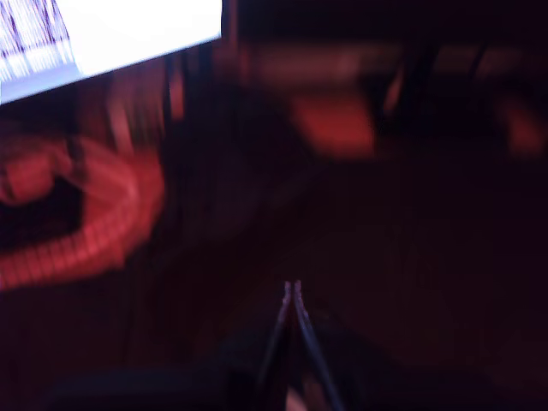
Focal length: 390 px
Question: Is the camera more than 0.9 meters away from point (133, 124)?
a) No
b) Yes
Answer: a

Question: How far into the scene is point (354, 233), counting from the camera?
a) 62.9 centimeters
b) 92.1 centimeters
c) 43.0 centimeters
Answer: c

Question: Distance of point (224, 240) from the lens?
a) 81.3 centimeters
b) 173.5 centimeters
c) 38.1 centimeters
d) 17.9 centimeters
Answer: c

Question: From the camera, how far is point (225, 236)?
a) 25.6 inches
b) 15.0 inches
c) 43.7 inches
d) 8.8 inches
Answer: b

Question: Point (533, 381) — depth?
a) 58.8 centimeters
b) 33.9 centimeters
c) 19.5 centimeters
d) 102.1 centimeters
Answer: b

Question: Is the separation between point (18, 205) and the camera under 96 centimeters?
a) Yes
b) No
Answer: a

